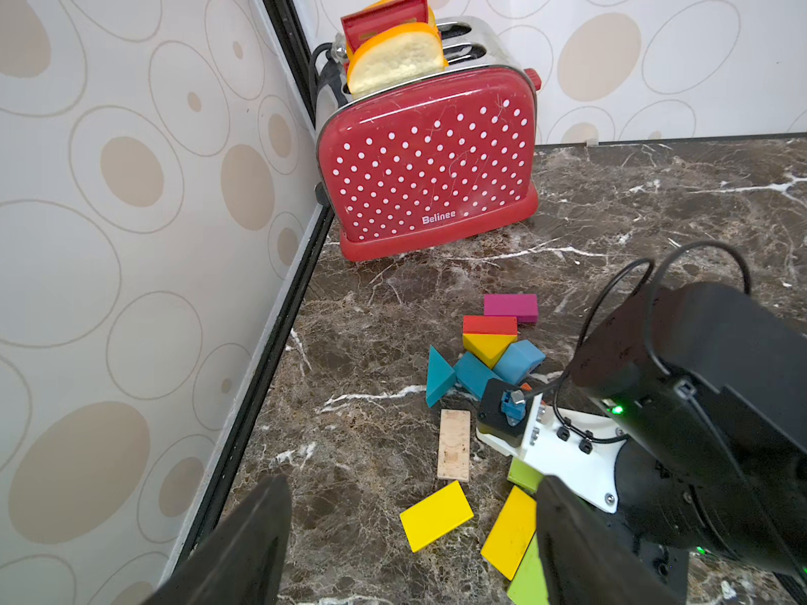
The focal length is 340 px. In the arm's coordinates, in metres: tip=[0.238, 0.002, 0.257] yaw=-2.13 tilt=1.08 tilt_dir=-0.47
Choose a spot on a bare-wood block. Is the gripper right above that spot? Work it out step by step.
Bare-wood block: pixel (454, 444)
Going straight down, the gripper lands at: (454, 532)
Offset right in the image ~ 0.006 m
Offset up in the image ~ 0.068 m
Image right, in the arm's axes = (cos(yaw), sin(yaw)) = (cos(-2.13), sin(-2.13)) = (-0.531, -0.848)
Image up, in the arm's axes = (-sin(yaw), cos(yaw)) = (0.848, -0.531)
Move = offset right * image right + offset up * image up = 0.006 * (-0.531, -0.848) + 0.068 * (0.848, -0.531) = (0.054, -0.041) m
New position = tip + move = (0.238, 0.002) + (0.054, -0.041) = (0.292, -0.039) m
Distance to move = sqrt(0.054**2 + (-0.041)**2) = 0.068 m
Lined up (within 0.02 m)? 0.068 >= 0.02, so no
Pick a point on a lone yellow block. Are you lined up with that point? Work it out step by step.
Lone yellow block: pixel (435, 516)
Going straight down, the gripper lands at: (454, 532)
Offset right in the image ~ -0.015 m
Offset up in the image ~ 0.012 m
Image right, in the arm's axes = (cos(yaw), sin(yaw)) = (cos(-2.13), sin(-2.13)) = (-0.531, -0.848)
Image up, in the arm's axes = (-sin(yaw), cos(yaw)) = (0.848, -0.531)
Move = offset right * image right + offset up * image up = -0.015 * (-0.531, -0.848) + 0.012 * (0.848, -0.531) = (0.018, 0.006) m
New position = tip + move = (0.238, 0.002) + (0.018, 0.006) = (0.256, 0.008) m
Distance to move = sqrt(0.018**2 + 0.006**2) = 0.019 m
Lined up (within 0.02 m)? 0.019 < 0.02, so yes
